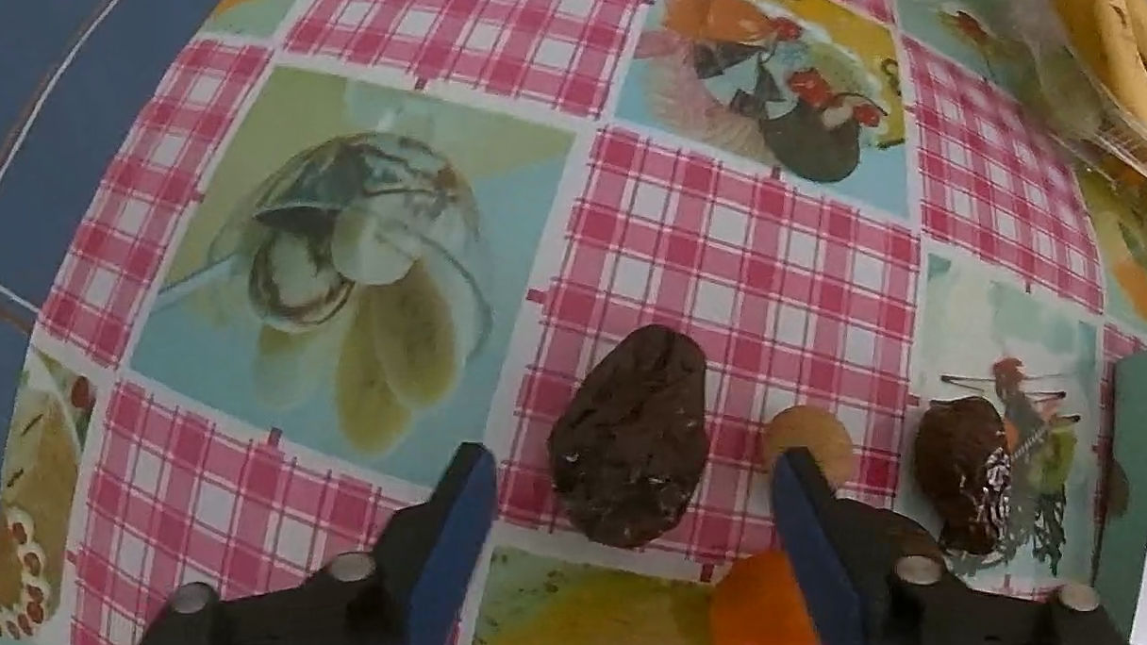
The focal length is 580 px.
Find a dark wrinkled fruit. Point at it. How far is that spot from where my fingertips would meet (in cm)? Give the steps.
Where the fingertips would meet: pixel (627, 452), depth ~ 13.1 cm
Dark wrinkled fruit: pixel (626, 444), depth ~ 12.4 cm
Ahead = object depth - fingertip depth = 12.4 - 13.1 = -0.7 cm
Right of the fingertips ~ 0.0 cm
Down from the fingertips ~ -0.3 cm
Straight-line distance = sqrt(ahead**2 + right**2 + down**2) = sqrt((-0.7)**2 + 0.0**2 + (-0.3)**2) = 0.8 cm
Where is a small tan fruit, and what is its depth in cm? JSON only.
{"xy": [809, 427], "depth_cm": 14.6}
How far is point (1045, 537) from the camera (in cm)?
17.2
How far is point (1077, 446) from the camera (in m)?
0.188
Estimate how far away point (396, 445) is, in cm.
13.9
